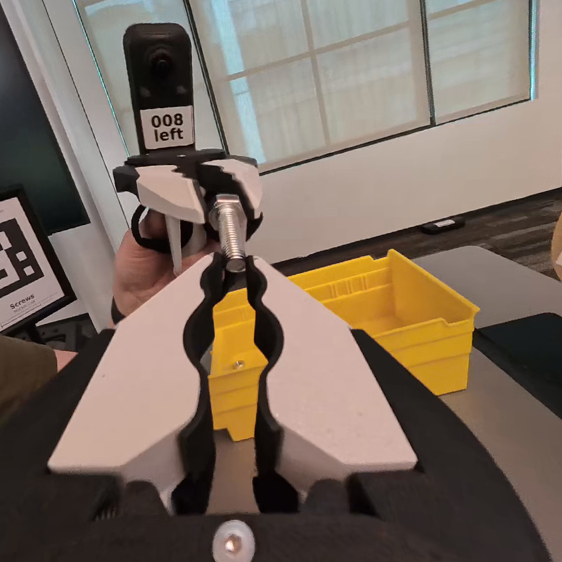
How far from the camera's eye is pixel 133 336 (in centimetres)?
8.8

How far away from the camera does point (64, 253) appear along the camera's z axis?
2.457m

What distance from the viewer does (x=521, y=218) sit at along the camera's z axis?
114.50 inches

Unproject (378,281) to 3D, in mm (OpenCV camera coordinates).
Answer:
(139, 3, 580)

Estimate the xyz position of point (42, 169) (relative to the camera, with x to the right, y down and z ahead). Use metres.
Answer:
(-0.873, -0.399, 1.247)

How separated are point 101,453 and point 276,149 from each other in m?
2.961

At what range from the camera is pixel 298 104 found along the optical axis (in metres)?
2.764

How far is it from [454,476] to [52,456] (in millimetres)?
69

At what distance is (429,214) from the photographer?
123.28 inches

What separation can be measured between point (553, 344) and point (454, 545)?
1.647 ft

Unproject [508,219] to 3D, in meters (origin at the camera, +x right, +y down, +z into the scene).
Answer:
(1.633, -0.449, 2.964)

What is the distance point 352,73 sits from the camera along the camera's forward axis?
2.754 m

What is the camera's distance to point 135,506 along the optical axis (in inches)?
2.15

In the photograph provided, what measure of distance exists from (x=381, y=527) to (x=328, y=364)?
36 mm

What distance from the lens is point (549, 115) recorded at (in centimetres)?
299.7

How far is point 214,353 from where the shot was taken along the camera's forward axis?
51.5 centimetres
